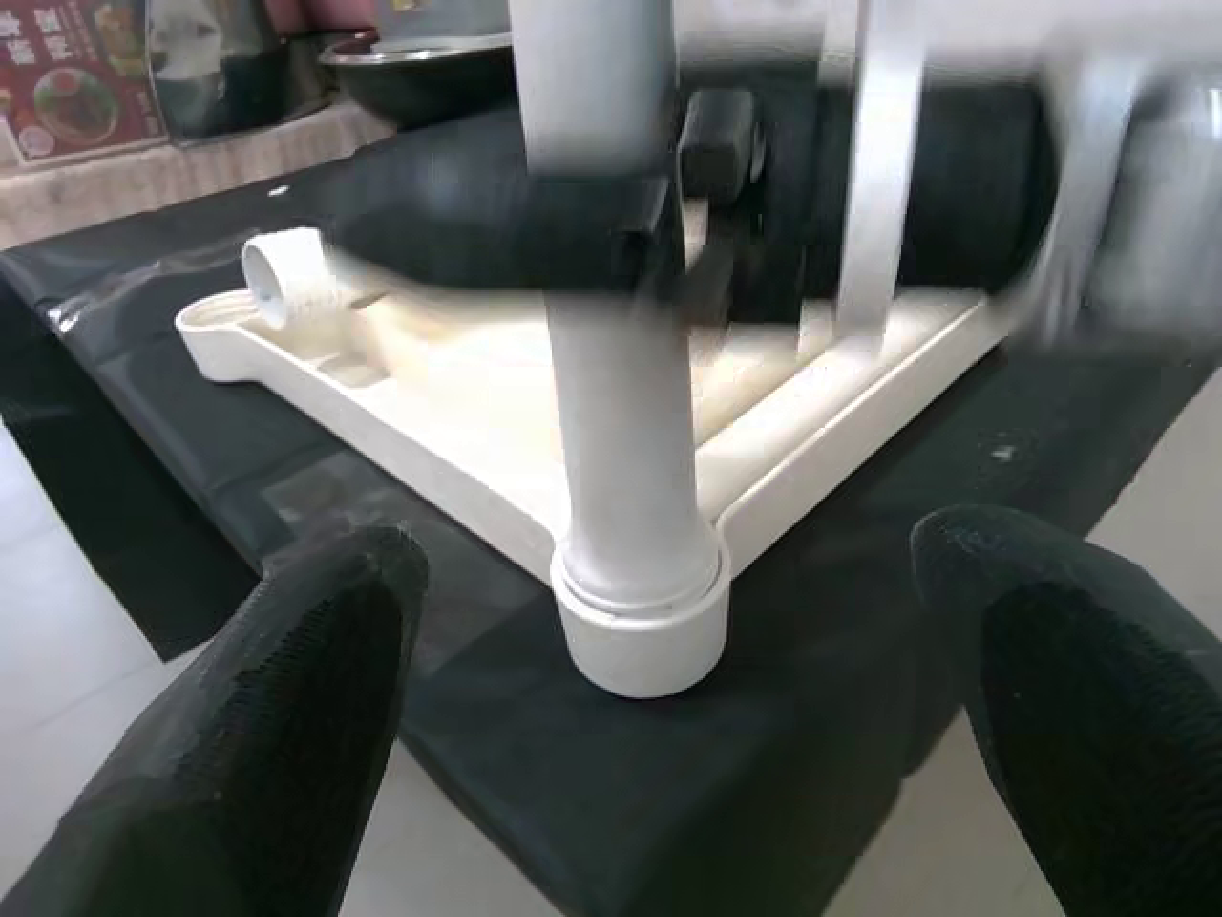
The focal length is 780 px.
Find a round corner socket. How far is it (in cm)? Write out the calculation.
Location: (652, 654)
Endpoints: (563, 626), (729, 612)
Size in pixels = √((729 - 563)² + (626 - 612)²) = 167 px
Real size ≈ 4.9 cm
Depth = focal length · real size / size in pixels = 780 · 4.9 / 167 = 22.9 cm
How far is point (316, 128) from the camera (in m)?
0.861
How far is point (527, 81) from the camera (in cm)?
15.4
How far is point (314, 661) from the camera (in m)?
0.072
